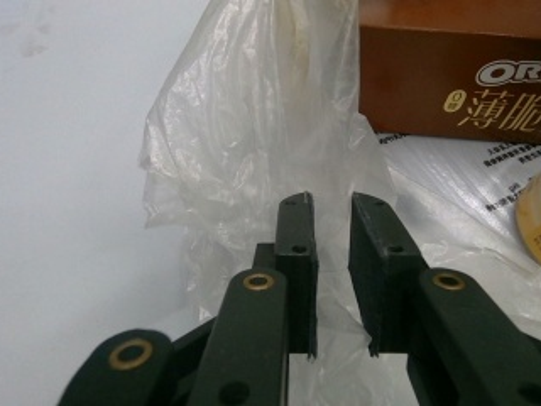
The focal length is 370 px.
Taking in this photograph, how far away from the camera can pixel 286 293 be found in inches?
2.70

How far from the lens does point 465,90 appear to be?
152 millimetres

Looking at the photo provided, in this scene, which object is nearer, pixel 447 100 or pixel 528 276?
pixel 528 276

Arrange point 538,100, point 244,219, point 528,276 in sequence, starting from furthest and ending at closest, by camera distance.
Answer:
point 538,100 > point 528,276 > point 244,219

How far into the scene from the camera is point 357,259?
91 millimetres

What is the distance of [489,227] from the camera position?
146 millimetres

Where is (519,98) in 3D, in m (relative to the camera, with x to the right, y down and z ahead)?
(0.108, -0.045, 0.152)

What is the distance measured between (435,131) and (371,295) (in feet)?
0.394

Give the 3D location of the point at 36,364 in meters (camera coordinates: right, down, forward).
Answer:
(-0.072, 0.050, 0.117)

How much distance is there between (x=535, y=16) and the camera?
13.9cm

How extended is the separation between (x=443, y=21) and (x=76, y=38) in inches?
7.82

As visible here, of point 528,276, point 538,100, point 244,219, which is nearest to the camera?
point 244,219

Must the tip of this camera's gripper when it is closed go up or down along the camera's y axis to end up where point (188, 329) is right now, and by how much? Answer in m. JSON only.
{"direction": "down", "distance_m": 0.030}

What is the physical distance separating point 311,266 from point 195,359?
28 mm

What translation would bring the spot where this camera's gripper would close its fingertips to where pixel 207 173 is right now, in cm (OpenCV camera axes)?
(-3.5, -1.6, -0.1)

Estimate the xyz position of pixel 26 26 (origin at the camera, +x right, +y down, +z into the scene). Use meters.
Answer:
(-0.144, -0.105, 0.225)

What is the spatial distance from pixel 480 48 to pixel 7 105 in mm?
214

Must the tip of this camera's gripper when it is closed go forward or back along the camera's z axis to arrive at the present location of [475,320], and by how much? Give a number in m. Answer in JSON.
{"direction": "back", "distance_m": 0.055}

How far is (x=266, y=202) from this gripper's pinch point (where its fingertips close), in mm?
20

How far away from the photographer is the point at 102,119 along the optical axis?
0.591ft

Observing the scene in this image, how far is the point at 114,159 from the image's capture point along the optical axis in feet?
0.542

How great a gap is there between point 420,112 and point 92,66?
0.565ft

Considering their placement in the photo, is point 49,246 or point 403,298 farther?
point 49,246

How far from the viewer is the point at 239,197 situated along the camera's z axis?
0.109 meters

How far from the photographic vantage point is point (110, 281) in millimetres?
133

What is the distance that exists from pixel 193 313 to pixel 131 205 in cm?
6.0

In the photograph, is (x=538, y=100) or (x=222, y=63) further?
(x=538, y=100)
